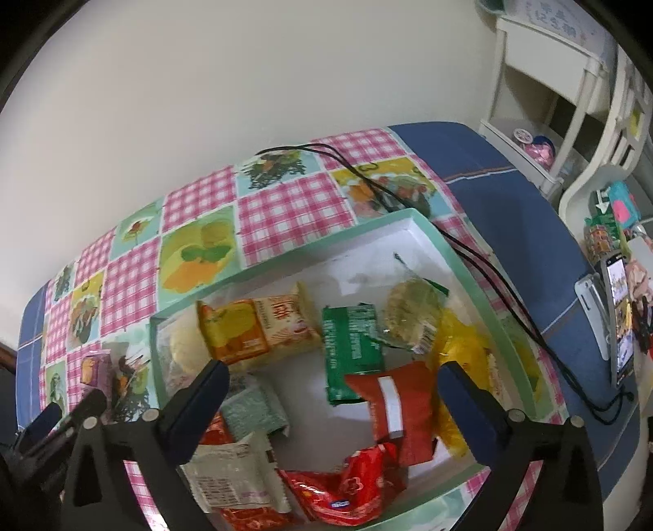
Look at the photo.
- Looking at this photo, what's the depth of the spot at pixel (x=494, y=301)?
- 207 millimeters
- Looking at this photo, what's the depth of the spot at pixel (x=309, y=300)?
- 216 millimeters
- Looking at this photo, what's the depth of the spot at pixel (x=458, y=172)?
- 293 millimeters
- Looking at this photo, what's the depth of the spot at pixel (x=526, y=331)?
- 189 millimeters
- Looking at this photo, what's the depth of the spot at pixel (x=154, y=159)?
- 275 millimeters
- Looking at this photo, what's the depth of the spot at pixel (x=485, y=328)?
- 184 millimeters
